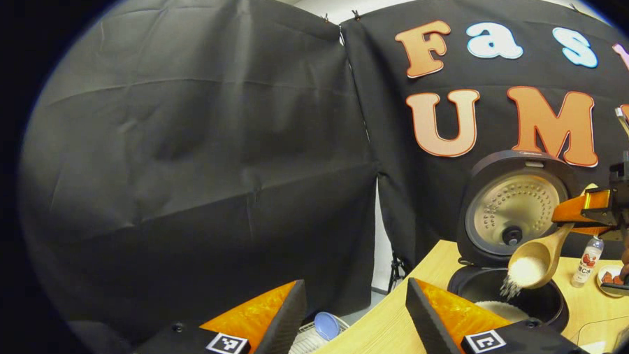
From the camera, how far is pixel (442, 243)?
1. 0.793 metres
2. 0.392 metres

1.

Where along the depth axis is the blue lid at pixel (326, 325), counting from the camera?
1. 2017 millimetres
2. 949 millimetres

2.

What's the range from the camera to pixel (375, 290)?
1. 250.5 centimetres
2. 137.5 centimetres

2.

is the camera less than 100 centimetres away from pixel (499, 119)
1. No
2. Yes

2.

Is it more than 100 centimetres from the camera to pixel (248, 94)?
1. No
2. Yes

1.

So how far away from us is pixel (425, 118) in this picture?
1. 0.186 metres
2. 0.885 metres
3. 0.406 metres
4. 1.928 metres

2.

